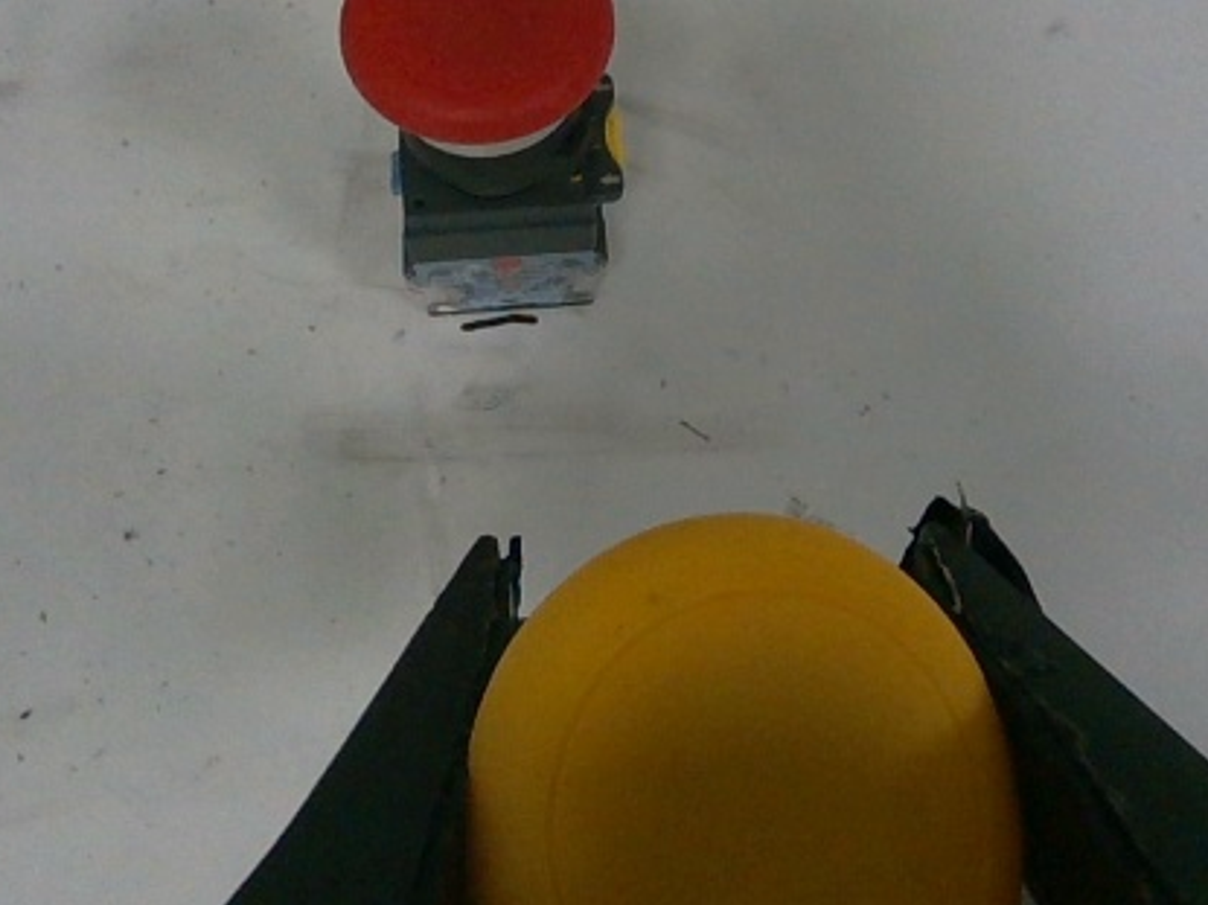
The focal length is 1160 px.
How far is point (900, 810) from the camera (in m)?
0.07
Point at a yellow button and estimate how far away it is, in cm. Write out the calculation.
Pixel: (737, 749)
Opposite edges: (473, 744), (1002, 744)
Size in pixels = 1002 - 473 = 529 px
Real size: about 3.4 cm
Distance = focal length * real size / size in pixels = 1160 * 3.4 / 529 = 7.5 cm
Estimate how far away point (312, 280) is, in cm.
22.3
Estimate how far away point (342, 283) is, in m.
0.22
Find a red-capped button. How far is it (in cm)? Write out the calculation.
Pixel: (473, 13)
Opposite edges: (342, 27), (612, 27)
Size in pixels = 612 - 342 = 270 px
Real size: about 3.6 cm
Distance = focal length * real size / size in pixels = 1160 * 3.6 / 270 = 15.5 cm
